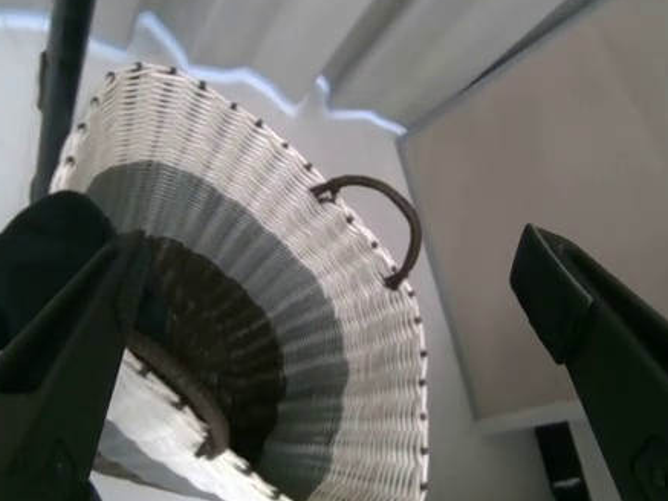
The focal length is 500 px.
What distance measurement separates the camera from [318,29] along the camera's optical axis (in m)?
0.943

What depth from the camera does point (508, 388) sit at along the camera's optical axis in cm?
112.3

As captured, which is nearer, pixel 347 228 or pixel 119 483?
pixel 347 228

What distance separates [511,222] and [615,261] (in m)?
0.234

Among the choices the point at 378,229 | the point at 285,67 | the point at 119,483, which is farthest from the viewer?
the point at 378,229

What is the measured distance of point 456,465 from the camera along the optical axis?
1088 mm

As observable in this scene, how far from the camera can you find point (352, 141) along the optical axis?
1.269 m

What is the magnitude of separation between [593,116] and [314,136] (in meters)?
0.598

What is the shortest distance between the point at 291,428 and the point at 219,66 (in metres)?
0.720

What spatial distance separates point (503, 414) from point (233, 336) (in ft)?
2.213

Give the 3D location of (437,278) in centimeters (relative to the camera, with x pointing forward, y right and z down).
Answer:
(128.0, 26.2, 7.2)

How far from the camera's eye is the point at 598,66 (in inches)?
41.35

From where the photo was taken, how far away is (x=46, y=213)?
0.348 m

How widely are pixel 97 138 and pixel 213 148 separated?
0.144 metres

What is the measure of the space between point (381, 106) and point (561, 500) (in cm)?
104.3

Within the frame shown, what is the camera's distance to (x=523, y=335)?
3.655 feet

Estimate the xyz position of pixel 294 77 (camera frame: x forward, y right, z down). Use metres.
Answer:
(1.083, -0.088, -0.382)

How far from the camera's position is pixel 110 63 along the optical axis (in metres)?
0.942

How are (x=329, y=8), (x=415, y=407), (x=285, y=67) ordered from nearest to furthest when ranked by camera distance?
1. (x=415, y=407)
2. (x=329, y=8)
3. (x=285, y=67)

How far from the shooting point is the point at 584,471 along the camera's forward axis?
116.2cm

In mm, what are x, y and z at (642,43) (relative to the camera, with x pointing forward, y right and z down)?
(995, 596, -402)

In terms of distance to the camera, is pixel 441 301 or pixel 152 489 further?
pixel 441 301

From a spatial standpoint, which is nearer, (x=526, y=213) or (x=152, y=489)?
(x=152, y=489)
